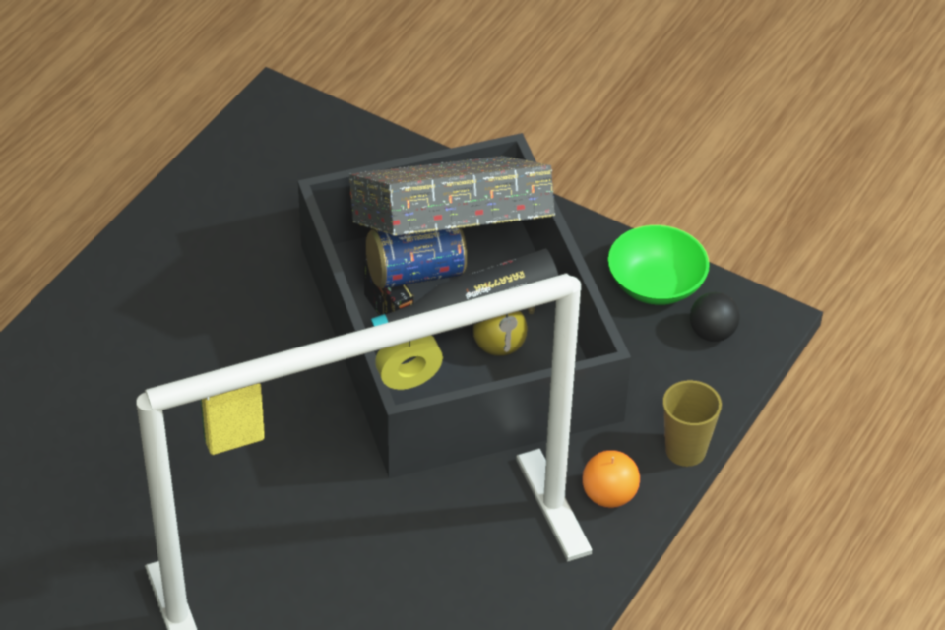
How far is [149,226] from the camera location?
3.079m

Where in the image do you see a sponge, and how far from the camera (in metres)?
(232, 418), 2.445 metres

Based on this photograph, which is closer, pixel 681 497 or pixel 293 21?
pixel 681 497

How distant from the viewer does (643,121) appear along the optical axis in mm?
4507

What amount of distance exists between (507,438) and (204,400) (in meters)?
0.522

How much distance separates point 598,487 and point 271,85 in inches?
33.41

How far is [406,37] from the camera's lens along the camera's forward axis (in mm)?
4655

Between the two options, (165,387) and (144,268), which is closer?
(165,387)

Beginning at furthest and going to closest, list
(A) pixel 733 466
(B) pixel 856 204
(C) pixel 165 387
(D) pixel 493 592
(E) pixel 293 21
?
(E) pixel 293 21 → (B) pixel 856 204 → (A) pixel 733 466 → (D) pixel 493 592 → (C) pixel 165 387

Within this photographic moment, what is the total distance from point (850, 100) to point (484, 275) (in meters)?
1.877

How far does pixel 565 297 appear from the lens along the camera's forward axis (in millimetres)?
2492

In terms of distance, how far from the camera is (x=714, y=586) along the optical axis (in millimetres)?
3789

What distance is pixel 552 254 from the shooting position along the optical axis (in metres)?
2.979

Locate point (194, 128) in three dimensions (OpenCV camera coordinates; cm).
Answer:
(-52.9, -35.5, 447.3)

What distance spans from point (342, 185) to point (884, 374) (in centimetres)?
144.2

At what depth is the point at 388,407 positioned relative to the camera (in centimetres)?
272.8

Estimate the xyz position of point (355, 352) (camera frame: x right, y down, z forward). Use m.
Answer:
(-0.120, 0.039, 2.425)

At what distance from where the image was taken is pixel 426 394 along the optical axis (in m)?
2.894
